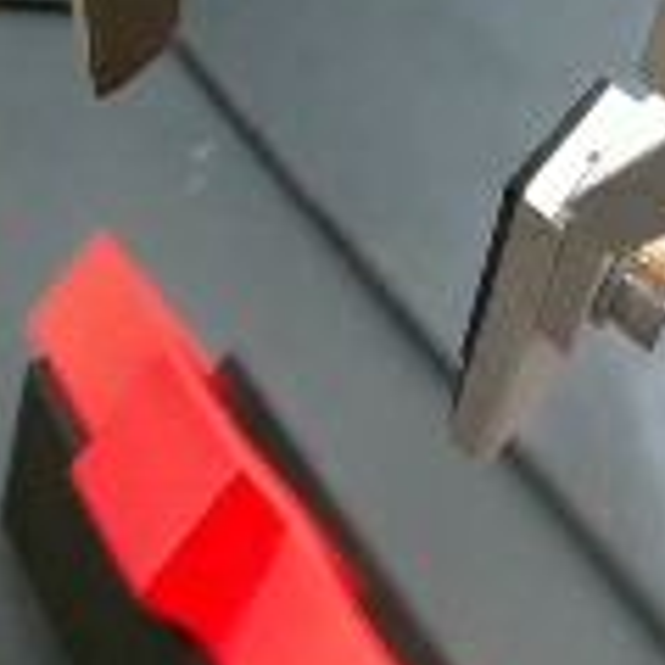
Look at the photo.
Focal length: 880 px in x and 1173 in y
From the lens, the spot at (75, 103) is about 45.8 cm away.
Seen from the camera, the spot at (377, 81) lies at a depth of 49.8 cm.
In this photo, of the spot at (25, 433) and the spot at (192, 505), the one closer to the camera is the spot at (192, 505).
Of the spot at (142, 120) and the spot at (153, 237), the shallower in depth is the spot at (153, 237).
